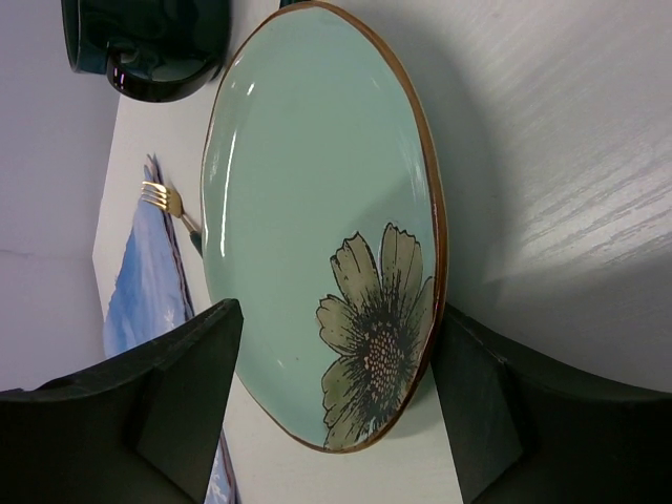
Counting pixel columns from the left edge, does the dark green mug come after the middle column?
no

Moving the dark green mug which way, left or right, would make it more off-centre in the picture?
left

